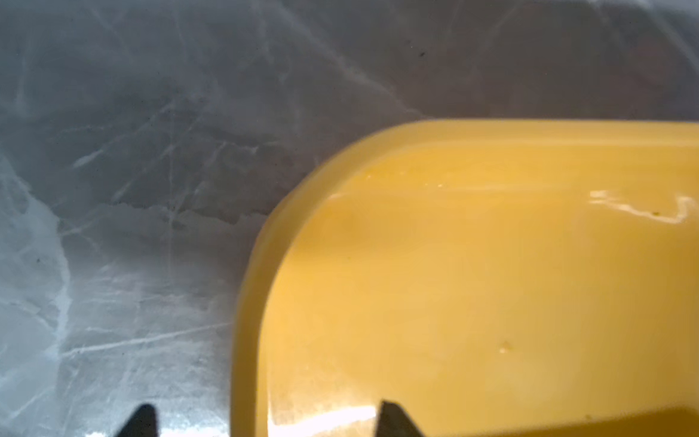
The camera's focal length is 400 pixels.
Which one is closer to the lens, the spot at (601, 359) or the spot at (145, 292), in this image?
the spot at (145, 292)
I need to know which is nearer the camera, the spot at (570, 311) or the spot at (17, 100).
the spot at (17, 100)
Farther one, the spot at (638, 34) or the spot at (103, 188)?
the spot at (638, 34)
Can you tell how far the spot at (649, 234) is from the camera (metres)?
~0.205 m
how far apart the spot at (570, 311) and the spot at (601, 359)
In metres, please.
~0.028 m
